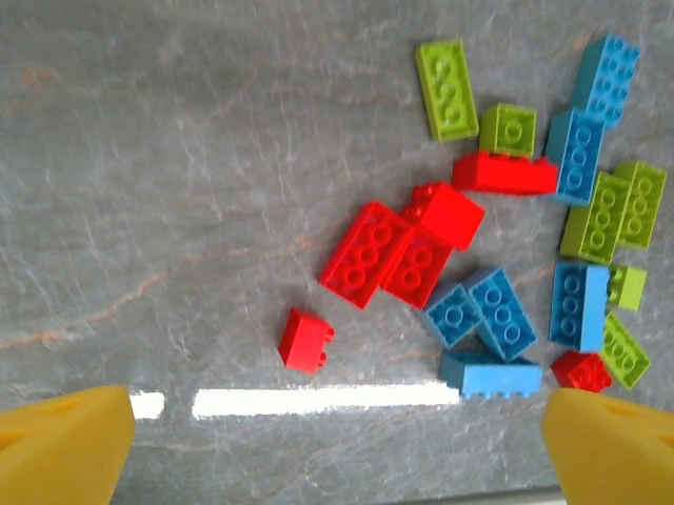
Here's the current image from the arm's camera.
If the photo were rotated a quarter turn counterclockwise, would the red lego at (488, 173) end up nearer the top or bottom?
=> top
With y growing downward, would a filter keeping objects whose y is greater than the y of the studs-up blue brick at (579, 284) keep the red lego at (488, 173)?
=> no
If this photo were printed on thin paper and viewed from the back against a light, which side would the studs-up blue brick at (579, 284) be on, right or left?
=> left
After turning this image 90 degrees to the right, is the studs-up blue brick at (579, 284) in the bottom or top half?
=> bottom
Sweeping your gaze down the frame from its upper edge, which would you notice first, the red lego at (488, 173) or the studs-up blue brick at (579, 284)?
=> the red lego
Which half of the photo could be discarded by mistake without losing the red lego at (488, 173), left or right?
=> left
